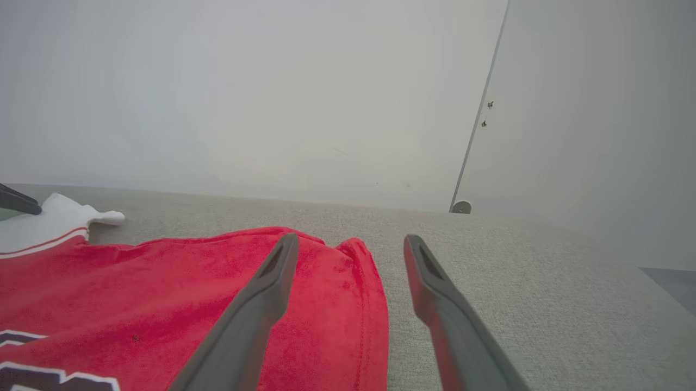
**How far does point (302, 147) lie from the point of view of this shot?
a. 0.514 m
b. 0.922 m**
a

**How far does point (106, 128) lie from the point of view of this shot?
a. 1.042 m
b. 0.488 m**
b

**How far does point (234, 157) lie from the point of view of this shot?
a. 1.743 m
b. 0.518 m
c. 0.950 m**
b

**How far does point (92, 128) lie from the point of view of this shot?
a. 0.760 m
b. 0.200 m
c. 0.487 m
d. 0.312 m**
c

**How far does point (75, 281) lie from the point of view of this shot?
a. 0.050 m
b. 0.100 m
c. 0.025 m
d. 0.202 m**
d

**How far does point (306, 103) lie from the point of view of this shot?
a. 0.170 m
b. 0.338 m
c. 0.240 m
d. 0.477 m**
d

